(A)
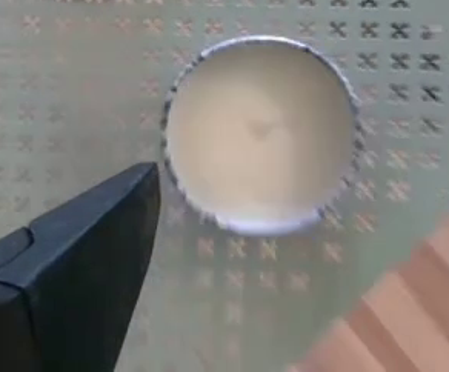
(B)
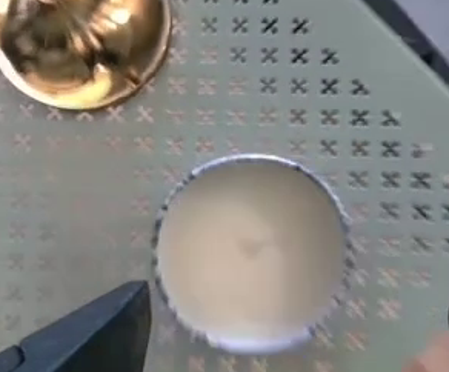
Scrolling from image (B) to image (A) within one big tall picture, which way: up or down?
down

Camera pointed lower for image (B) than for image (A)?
no

